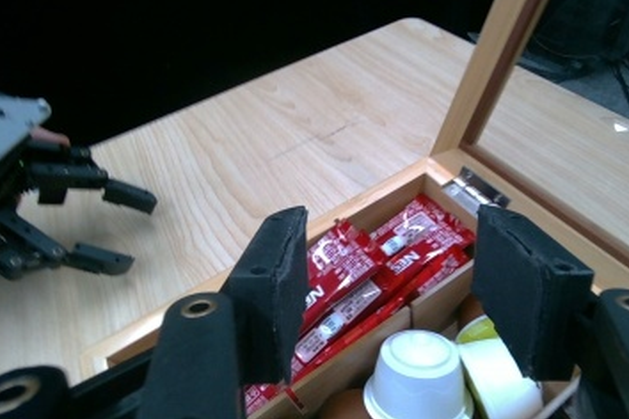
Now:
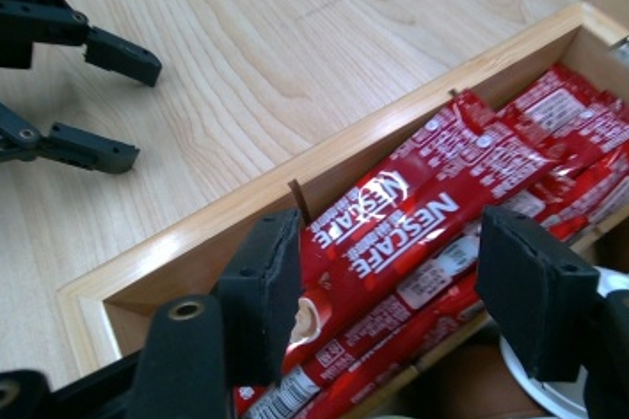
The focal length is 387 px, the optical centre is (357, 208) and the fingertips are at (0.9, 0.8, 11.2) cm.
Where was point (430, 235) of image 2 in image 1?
[310, 312]
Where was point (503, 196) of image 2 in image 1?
[349, 286]
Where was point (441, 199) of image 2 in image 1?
[317, 289]
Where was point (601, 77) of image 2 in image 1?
[444, 204]
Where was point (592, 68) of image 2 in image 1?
[438, 198]
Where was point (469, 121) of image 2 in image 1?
[342, 239]
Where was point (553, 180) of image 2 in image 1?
[391, 274]
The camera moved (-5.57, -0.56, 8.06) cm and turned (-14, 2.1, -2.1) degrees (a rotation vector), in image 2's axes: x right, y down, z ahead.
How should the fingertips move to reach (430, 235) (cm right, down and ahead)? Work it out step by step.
Match in image 1: (310, 312)
Lens distortion: small
Corrected for the turn = (310, 312) rotated by (14, -2.1, 2.1) degrees = (295, 213)
Parallax in x = 295 - 430 = -135 px
Pixels from centre = 295 - 357 = -62 px
Depth = (focal length × move right - pixels from centre × move ahead) / parallax = (387 × (-5.57) - (-62) × 8.06) / (-135) = (-2155.59 - (-499.72)) / (-135) = -1655.87 / (-135) = 12.3 cm
Right of the camera = (x - centre x) × depth / focal length = (430 - 357) × 12.3 / 387 = 2.3 cm
Down from the camera = (y - centre y) × depth / focal length = (235 - 208) × 12.3 / 387 = 0.9 cm
From the fingertips = (right, down, depth) - fingertips = (2.3, 0.9, 12.3) - (0.9, 0.8, 11.2) = (1.4, 0.1, 1.1) cm
Would closing now pinch that exact spot? maybe
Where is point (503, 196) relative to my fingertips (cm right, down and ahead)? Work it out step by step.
Match in image 1: (349, 286)
Lens distortion: small
Corrected for the turn = (349, 286) rotated by (14, -2.1, 2.1) degrees = (334, 190)
Parallax in x = 334 - 503 = -169 px
Pixels from centre = 334 - 357 = -23 px
Depth = (focal length × move right - pixels from centre × move ahead) / parallax = (387 × (-5.57) - (-23) × 8.06) / (-169) = (-2155.59 - (-185.38)) / (-169) = -1970.21 / (-169) = 11.7 cm
Right of the camera = (x - centre x) × depth / focal length = (503 - 357) × 11.7 / 387 = 4.4 cm
Down from the camera = (y - centre y) × depth / focal length = (196 - 208) × 11.7 / 387 = -0.4 cm
From the fingertips = (right, down, depth) - fingertips = (4.4, -0.4, 11.7) - (0.9, 0.8, 11.2) = (3.5, -1.2, 0.5) cm
Would closing now pinch that exact spot? maybe
